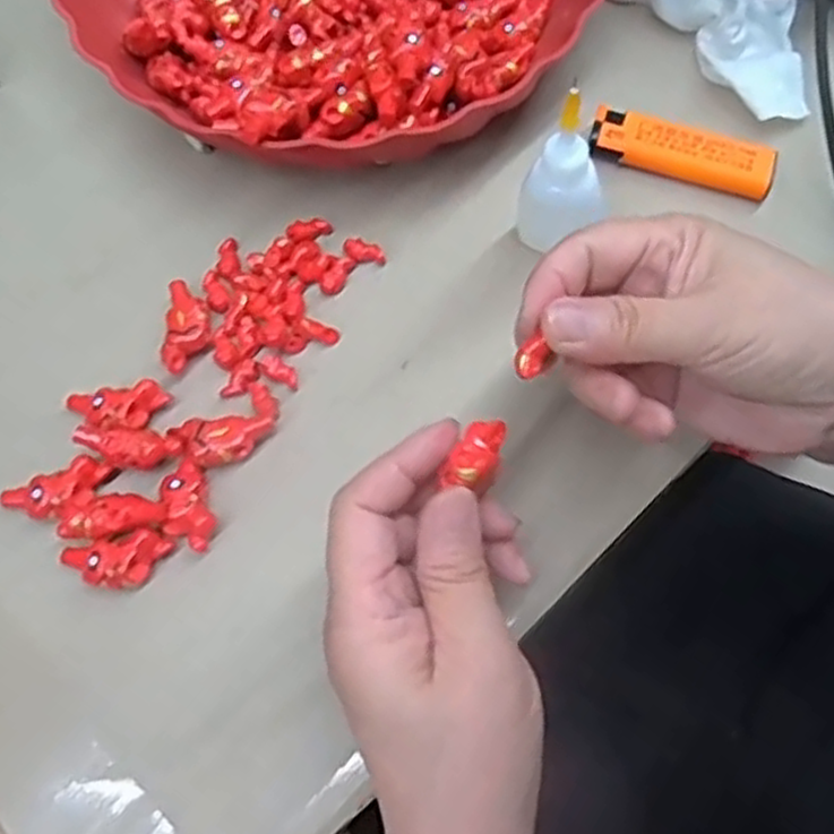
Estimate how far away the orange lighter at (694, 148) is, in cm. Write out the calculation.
Edges: (591, 129), (773, 178)
True span: about 8.3 cm
Span in pixels = sqrt((773 - 591)^2 + (178 - 129)^2) = 188 px
Focal length: about 830 px
Depth = focal length * true span / span in pixels = 830 * 8.3 / 188 = 36.6 cm
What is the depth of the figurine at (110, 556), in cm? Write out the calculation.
Edges: (69, 568), (175, 542)
True span: about 3.8 cm
Span in pixels = sqrt((175 - 69)^2 + (568 - 542)^2) = 109 px
Depth = focal length * true span / span in pixels = 830 * 3.8 / 109 = 28.9 cm
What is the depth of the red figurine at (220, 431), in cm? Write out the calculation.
Edges: (181, 453), (278, 401)
True span: about 4.2 cm
Span in pixels = sqrt((278 - 181)^2 + (453 - 401)^2) = 110 px
Depth = focal length * true span / span in pixels = 830 * 4.2 / 110 = 31.7 cm
